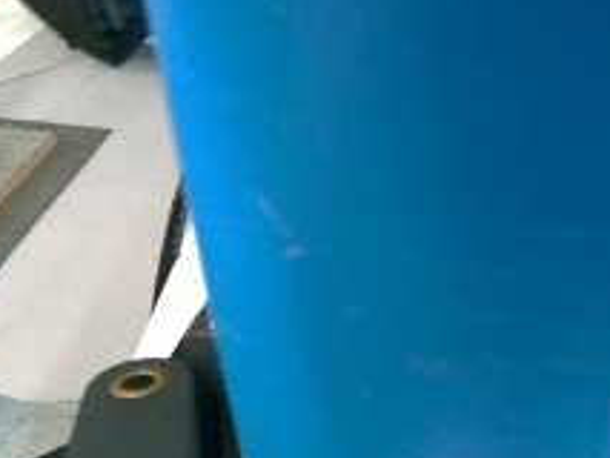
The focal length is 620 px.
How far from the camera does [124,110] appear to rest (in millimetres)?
2024

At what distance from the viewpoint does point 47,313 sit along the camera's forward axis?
1346 mm

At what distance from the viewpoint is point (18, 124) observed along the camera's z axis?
1.940 m

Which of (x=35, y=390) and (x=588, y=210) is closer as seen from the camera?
(x=588, y=210)

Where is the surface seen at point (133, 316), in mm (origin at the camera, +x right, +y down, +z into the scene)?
(-345, 180, 1333)

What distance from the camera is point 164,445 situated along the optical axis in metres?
0.072

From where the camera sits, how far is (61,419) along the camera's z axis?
17.84 inches

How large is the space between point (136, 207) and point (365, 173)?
163.5 centimetres

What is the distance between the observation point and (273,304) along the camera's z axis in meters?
0.054

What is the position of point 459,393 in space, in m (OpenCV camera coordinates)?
(0.013, 0.014, 0.052)

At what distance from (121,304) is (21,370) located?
0.719 ft

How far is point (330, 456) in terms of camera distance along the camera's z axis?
0.061 metres

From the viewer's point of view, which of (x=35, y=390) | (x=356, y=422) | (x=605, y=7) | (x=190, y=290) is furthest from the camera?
(x=35, y=390)

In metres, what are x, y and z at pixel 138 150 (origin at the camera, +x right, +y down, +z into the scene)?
(-0.458, -0.221, 1.833)

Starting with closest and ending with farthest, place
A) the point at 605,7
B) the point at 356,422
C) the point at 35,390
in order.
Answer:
the point at 605,7 < the point at 356,422 < the point at 35,390

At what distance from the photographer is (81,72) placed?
222.9 cm

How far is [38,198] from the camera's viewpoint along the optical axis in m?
1.661

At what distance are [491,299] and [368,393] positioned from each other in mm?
15

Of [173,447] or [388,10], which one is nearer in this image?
[388,10]

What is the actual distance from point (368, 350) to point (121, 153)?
185.8 centimetres

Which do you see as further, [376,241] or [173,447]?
[173,447]

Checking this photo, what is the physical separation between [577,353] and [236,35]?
3.5 centimetres

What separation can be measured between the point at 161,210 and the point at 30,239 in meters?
0.298
